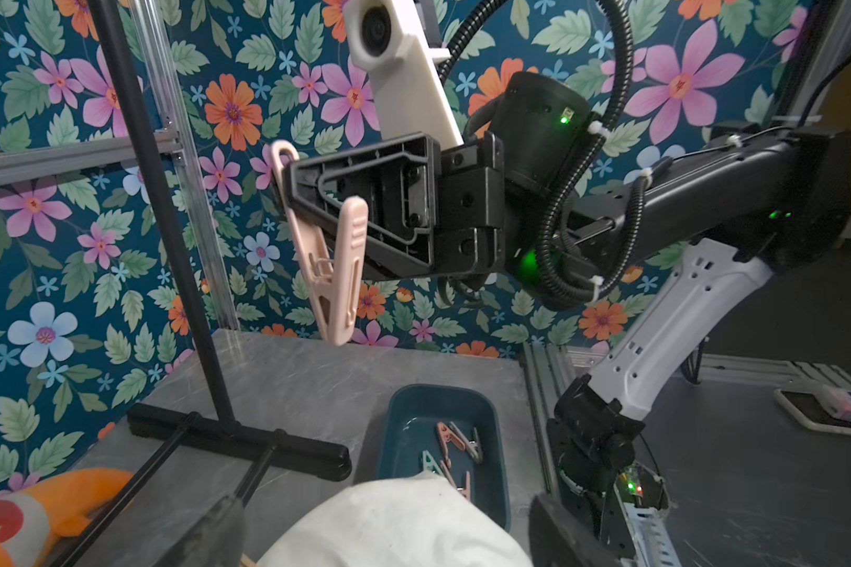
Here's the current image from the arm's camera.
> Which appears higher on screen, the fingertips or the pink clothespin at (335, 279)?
The pink clothespin at (335, 279).
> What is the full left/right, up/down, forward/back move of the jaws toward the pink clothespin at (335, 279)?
2.2 cm left, then 3.7 cm up, then 6.6 cm forward.
